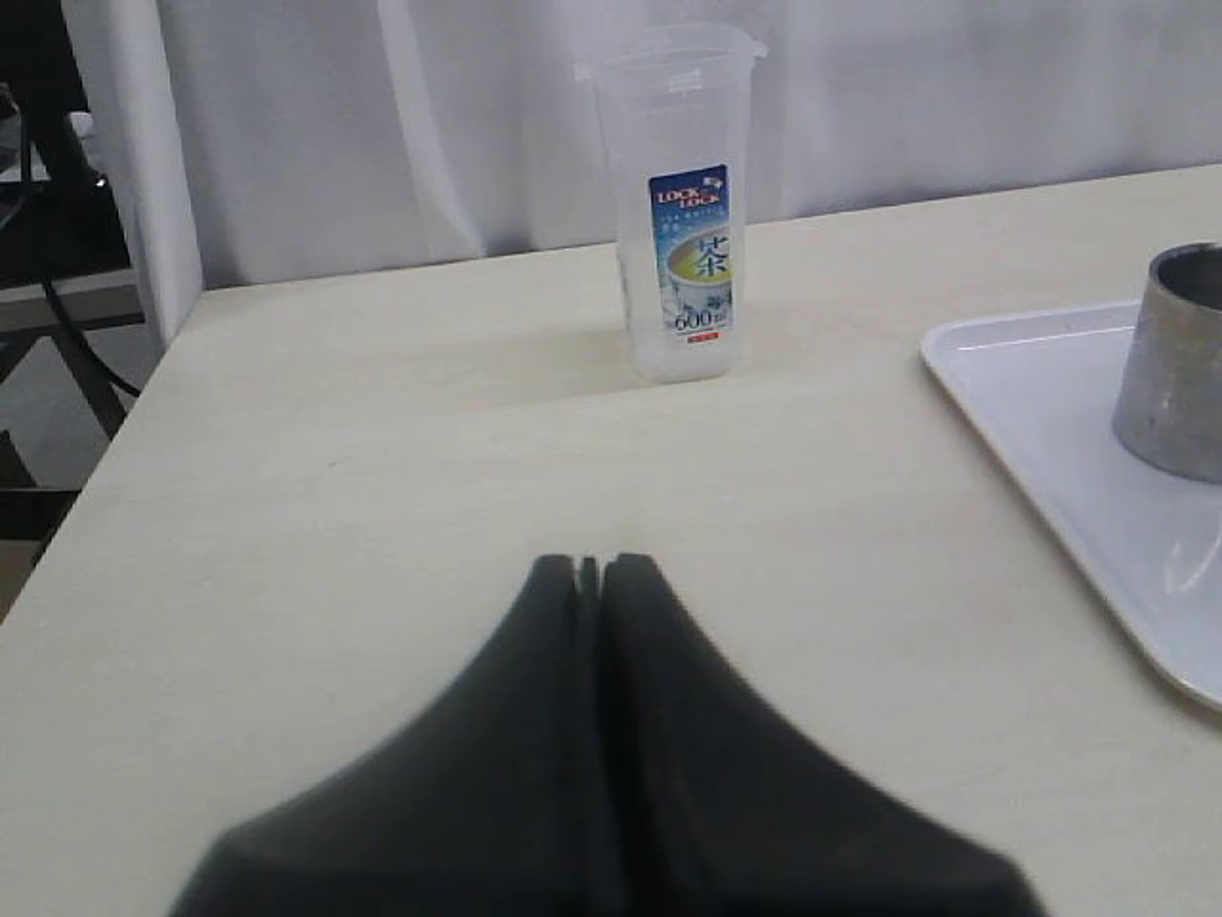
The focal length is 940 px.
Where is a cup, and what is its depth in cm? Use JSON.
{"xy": [1169, 409], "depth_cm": 40.1}
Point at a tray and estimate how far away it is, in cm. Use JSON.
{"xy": [1033, 381], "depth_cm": 47.6}
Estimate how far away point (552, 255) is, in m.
0.671
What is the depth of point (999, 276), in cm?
57.7
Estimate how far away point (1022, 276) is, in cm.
57.4
